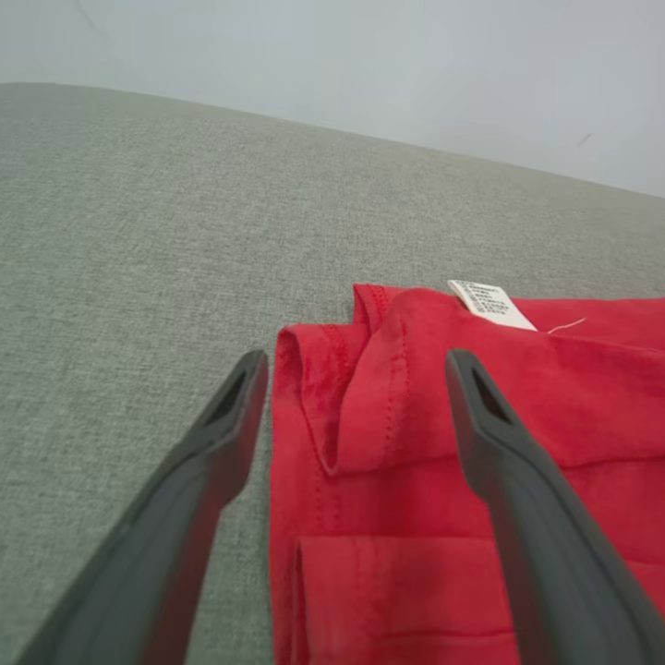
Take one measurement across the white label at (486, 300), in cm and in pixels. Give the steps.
Physical span ≈ 3.1 cm
Opposite edges: (449, 284), (525, 317)
Apparent span = √((525 - 449)² + (317 - 284)²) = 83 px
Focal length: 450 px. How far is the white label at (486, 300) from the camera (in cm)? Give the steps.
Depth = focal length × physical span / apparent span = 450 × 3.1 / 83 = 16.8 cm
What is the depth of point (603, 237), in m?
0.269
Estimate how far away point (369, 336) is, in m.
0.151
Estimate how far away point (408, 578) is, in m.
0.100
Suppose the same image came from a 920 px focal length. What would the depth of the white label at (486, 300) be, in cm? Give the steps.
Depth = focal length × physical span / apparent span = 920 × 3.1 / 83 = 34.4 cm
